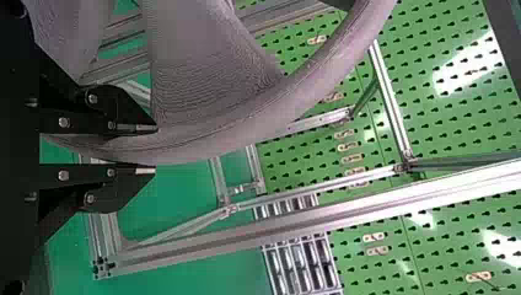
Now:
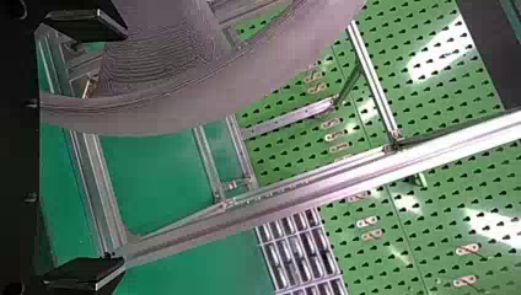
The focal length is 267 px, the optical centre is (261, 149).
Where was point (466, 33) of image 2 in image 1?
[496, 50]
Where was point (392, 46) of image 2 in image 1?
[415, 58]
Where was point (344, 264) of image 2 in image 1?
[346, 278]
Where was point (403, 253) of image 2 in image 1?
[409, 273]
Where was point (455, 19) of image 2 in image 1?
[485, 34]
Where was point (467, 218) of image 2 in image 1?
[481, 244]
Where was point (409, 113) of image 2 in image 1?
[428, 130]
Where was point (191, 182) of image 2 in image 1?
[195, 185]
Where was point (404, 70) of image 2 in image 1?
[426, 85]
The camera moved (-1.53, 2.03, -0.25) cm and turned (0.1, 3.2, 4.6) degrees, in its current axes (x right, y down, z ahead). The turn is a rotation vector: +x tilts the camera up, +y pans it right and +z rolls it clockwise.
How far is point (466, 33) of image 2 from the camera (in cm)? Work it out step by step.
Same point in image 1: (496, 50)
Lens distortion: small
With the camera's turn undone = (496, 50) rotated by (-0.1, -3.2, -4.6) degrees = (463, 38)
Shift in y = 38 − 33 = 5 px, too small to triangulate
Depth ≈ 100.6 cm
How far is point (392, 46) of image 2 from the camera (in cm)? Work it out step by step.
Same point in image 1: (415, 58)
Lens distortion: small
With the camera's turn undone = (415, 58) rotated by (-0.1, -3.2, -4.6) degrees = (388, 50)
Shift in x = 388 − 392 = -4 px, too small to triangulate
Depth ≈ 103.5 cm
